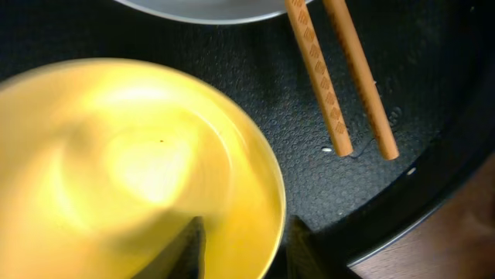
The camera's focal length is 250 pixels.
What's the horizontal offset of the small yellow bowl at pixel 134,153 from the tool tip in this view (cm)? Probably 5.6 centimeters to the left.
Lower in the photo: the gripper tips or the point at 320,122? The gripper tips are lower in the photo.
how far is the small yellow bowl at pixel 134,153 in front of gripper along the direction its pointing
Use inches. Close to 1.5 inches.
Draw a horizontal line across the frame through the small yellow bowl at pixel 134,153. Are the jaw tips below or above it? In the frame, the jaw tips are below the small yellow bowl at pixel 134,153.
